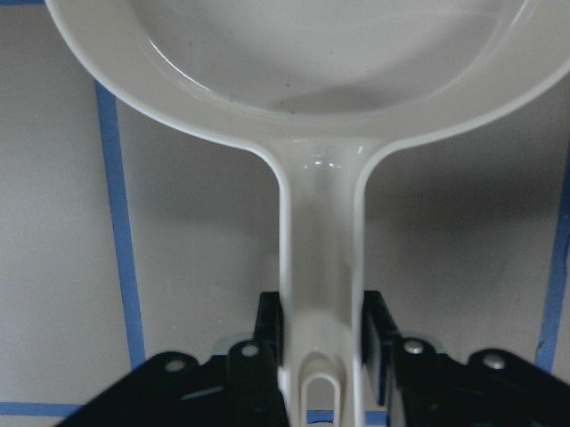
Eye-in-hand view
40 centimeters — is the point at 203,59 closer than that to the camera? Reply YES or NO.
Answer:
YES.
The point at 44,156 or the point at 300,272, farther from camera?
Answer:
point at 44,156
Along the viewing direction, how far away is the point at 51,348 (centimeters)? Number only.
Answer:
24.7
